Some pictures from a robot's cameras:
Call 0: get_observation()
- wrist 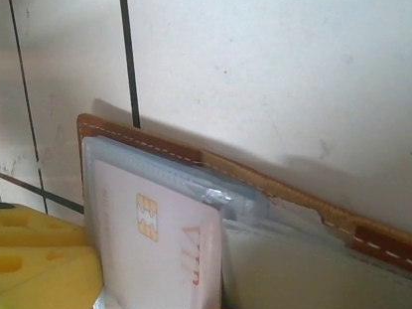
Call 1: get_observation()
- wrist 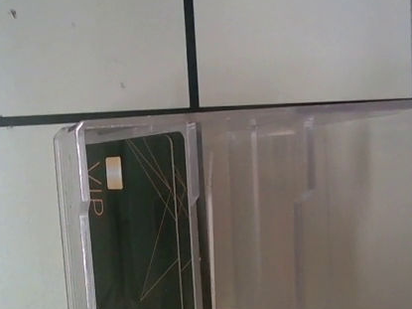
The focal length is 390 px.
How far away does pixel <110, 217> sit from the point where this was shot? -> 13.1 centimeters
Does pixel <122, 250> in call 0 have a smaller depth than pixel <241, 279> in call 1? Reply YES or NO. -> YES
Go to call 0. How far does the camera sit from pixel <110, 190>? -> 11.3 centimeters
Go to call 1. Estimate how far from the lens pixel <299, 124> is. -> 17.0 centimeters
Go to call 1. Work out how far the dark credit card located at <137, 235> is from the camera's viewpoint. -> 12.5 centimeters
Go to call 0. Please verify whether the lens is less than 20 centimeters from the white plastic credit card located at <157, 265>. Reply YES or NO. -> YES
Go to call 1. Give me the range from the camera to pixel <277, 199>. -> 16.7 centimeters
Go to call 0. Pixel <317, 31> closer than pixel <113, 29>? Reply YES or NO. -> YES
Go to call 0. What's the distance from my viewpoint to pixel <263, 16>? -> 7.7 centimeters
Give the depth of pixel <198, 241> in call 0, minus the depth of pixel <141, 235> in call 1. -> -3.6 centimeters
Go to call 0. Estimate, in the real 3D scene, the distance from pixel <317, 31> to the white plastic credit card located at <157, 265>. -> 6.7 centimeters
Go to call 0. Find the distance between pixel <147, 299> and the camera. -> 10.7 centimeters
